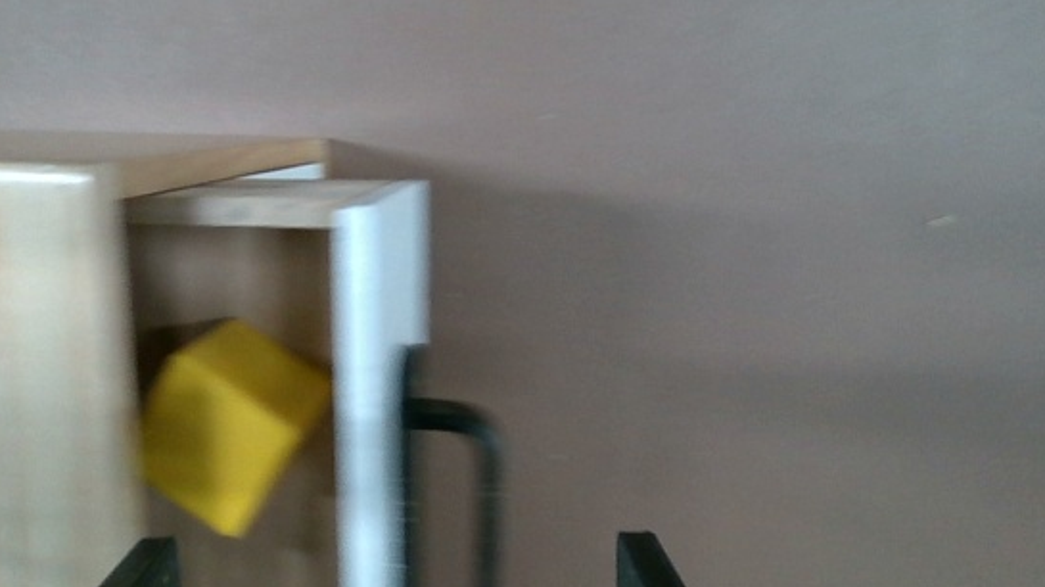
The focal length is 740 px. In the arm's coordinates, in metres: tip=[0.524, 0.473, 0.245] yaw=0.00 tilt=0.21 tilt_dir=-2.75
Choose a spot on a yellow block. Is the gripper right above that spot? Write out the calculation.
Yellow block: pixel (236, 401)
Spot straight below the gripper: (511, 297)
Offset right in the image ~ -0.076 m
Offset up in the image ~ 0.000 m
Image right, in the arm's axes = (cos(yaw), sin(yaw)) = (cos(0.00), sin(0.00)) = (1.000, 0.000)
Image up, in the arm's axes = (-sin(yaw), cos(yaw)) = (0.000, 1.000)
Move = offset right * image right + offset up * image up = -0.076 * (1.000, 0.000) + 0.000 * (0.000, 1.000) = (-0.076, 0.000) m
New position = tip + move = (0.524, 0.473) + (-0.076, 0.000) = (0.448, 0.473) m
Distance to move = sqrt((-0.076)**2 + 0.000**2) = 0.076 m
Lined up (within 0.02 m)? 0.076 >= 0.02, so no
